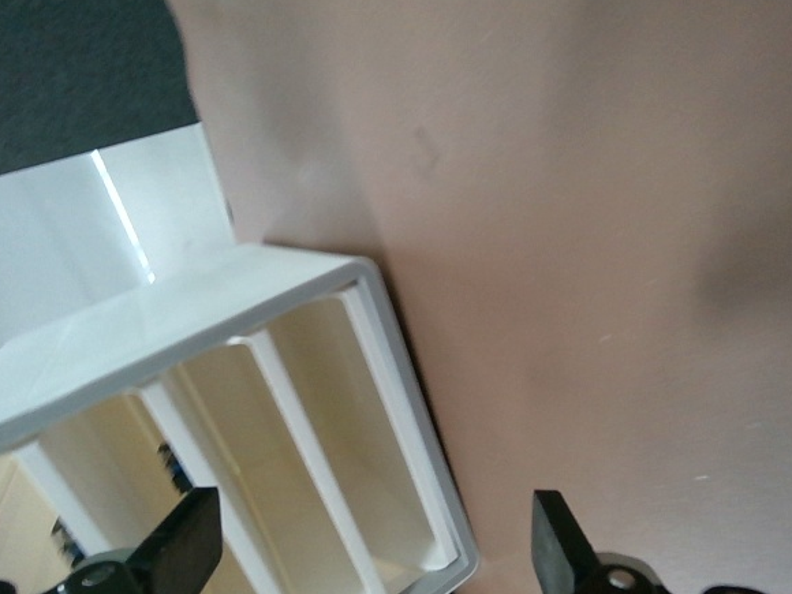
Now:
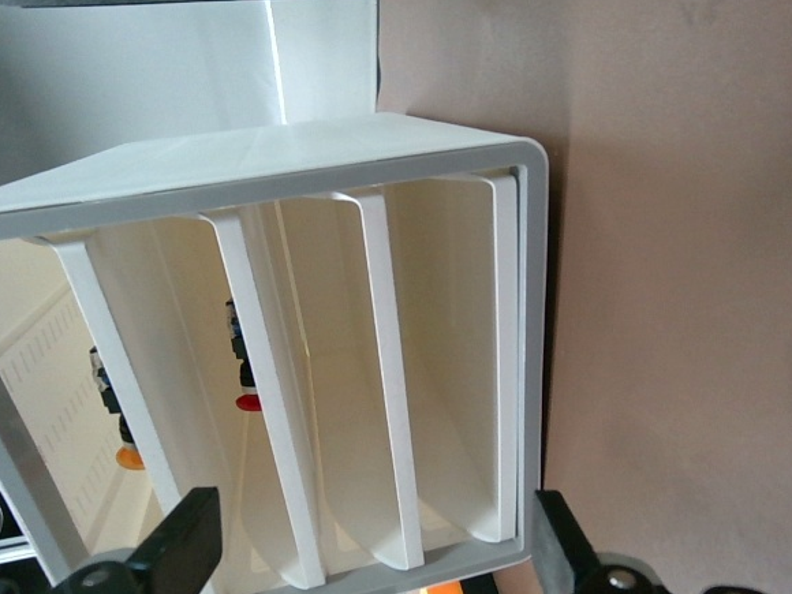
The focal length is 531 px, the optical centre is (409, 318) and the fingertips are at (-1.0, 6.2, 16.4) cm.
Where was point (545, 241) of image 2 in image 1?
[396, 324]
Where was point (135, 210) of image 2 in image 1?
[73, 403]
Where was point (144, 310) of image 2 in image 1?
[93, 481]
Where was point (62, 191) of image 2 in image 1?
[3, 407]
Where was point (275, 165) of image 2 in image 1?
[176, 332]
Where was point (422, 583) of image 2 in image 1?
out of view
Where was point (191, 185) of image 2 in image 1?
[116, 369]
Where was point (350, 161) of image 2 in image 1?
[236, 312]
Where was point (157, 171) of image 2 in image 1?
[73, 364]
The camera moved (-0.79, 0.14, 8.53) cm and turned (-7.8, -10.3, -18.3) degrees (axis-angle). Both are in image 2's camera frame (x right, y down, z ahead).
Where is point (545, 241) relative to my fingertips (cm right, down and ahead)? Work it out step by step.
Match in image 1: (396, 324)
Lens distortion: small
Without the rotation = (396, 324) rotated by (7.8, 10.3, 18.3) degrees = (501, 263)
Shift in x = 501 - 545 = -44 px
Pixels from centre = 501 - 409 = 92 px
Depth = (focal length * move right - pixels from centre * move ahead) / shift = (531 * (-0.79) - 92 * 8.53) / (-44) = (-419.49 - 784.76) / (-44) = -1204.25 / (-44) = 27.4 cm
Right of the camera = (x - centre x) * depth / focal length = (545 - 409) * 27.4 / 531 = 7.0 cm
Down from the camera = (y - centre y) * depth / focal length = (241 - 318) * 27.4 / 531 = -4.0 cm
From the fingertips = (right, down, depth) - fingertips = (7.0, -4.0, 27.4) - (-1.0, 6.2, 16.4) = (8.0, -10.2, 11.0) cm
Between the fingers? no
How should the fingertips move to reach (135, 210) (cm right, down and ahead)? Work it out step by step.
Match in image 1: (73, 403)
Lens distortion: small
Without the rotation = (73, 403) rotated by (7.8, 10.3, 18.3) degrees = (195, 241)
Shift in x = 195 - 135 = 60 px
Pixels from centre = 195 - 409 = -214 px
Depth = (focal length * move right - pixels from centre * move ahead) / shift = (531 * (-0.79) - (-214) * 8.53) / 60 = (-419.49 - (-1825.42)) / 60 = 1405.93 / 60 = 23.4 cm
Right of the camera = (x - centre x) * depth / focal length = (135 - 409) * 23.4 / 531 = -12.1 cm
Down from the camera = (y - centre y) * depth / focal length = (210 - 318) * 23.4 / 531 = -4.8 cm
From the fingertips = (right, down, depth) - fingertips = (-12.1, -4.8, 23.4) - (-1.0, 6.2, 16.4) = (-11.1, -11.0, 7.0) cm
Between the fingers? no
